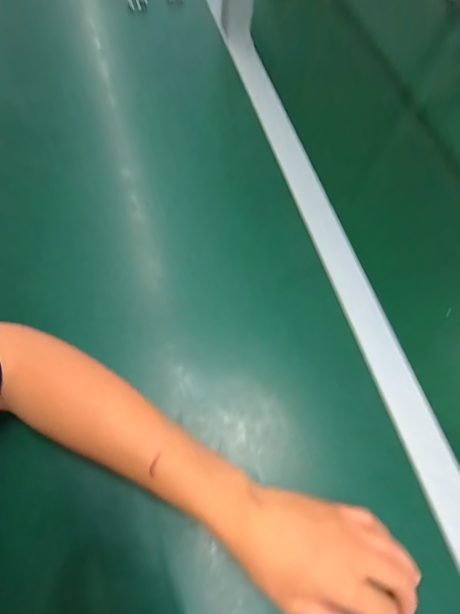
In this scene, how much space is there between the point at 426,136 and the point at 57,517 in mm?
1011

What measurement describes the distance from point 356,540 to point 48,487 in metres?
0.266

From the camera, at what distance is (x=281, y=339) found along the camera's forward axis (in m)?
0.681

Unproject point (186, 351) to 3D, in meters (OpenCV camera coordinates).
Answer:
(-0.116, 0.133, 0.792)

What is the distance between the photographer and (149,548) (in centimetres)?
24.4

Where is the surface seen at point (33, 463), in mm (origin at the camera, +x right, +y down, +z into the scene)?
(-181, 147, 246)

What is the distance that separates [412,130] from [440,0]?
19.9 cm

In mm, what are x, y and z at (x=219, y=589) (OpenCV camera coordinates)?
(-9, 247, 229)

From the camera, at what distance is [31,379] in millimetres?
227

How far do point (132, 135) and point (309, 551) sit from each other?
2.912 feet

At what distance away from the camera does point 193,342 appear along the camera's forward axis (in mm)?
796

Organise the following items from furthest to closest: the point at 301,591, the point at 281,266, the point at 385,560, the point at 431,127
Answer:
the point at 431,127, the point at 281,266, the point at 385,560, the point at 301,591

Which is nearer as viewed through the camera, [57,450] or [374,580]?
[374,580]

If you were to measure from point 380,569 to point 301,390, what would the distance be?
1.524ft

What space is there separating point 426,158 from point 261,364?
0.618 metres

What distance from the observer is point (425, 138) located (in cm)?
85.2

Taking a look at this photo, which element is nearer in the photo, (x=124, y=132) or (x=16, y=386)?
(x=16, y=386)

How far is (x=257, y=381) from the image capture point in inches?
28.31

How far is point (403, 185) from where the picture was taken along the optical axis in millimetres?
894

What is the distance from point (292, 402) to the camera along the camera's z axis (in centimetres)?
68.6

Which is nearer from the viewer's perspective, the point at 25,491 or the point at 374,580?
the point at 374,580

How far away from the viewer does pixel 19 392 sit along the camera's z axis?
225 millimetres

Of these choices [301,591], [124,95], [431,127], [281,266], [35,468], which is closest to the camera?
[301,591]
